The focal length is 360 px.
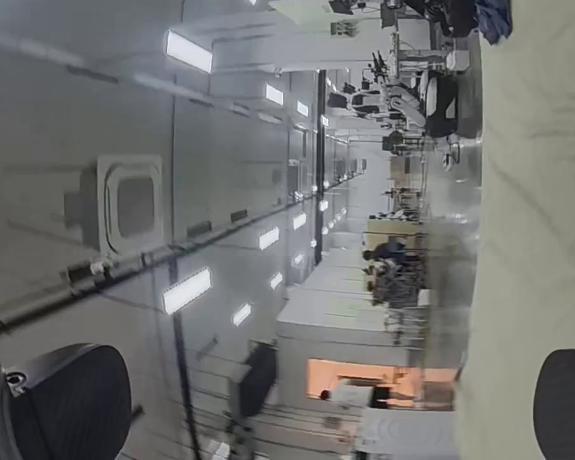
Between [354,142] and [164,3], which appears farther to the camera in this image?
[354,142]

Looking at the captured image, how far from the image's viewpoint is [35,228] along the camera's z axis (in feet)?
14.768

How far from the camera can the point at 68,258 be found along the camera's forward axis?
5.115m

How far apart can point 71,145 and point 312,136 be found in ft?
19.192

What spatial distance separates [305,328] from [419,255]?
2937mm

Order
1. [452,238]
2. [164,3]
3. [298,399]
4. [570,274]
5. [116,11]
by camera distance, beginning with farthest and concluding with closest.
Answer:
[298,399]
[164,3]
[116,11]
[452,238]
[570,274]

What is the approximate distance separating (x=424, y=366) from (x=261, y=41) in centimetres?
680.6

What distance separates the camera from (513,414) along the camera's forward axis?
547 mm

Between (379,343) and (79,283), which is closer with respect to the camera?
(79,283)

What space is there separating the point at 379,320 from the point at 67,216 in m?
6.284

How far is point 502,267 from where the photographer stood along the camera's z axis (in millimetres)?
746

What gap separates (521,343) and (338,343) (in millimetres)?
7462

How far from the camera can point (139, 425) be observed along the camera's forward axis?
6571mm

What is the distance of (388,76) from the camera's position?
3862 mm

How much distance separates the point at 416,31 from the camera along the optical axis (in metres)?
4.649

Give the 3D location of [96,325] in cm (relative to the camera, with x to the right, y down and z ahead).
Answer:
(-325.8, 169.1, 560.8)

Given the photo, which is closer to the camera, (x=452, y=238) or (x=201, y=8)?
(x=452, y=238)

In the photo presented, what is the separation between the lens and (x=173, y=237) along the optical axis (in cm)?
773.3

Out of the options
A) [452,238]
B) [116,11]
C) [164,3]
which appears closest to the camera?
[452,238]

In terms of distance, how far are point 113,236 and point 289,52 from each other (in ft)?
15.682

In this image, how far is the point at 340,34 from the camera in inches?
228.23

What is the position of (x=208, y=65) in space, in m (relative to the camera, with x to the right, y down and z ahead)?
(-1.257, -2.445, 5.058)

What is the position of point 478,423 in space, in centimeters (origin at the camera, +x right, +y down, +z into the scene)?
(47.2, 52.8, 78.1)
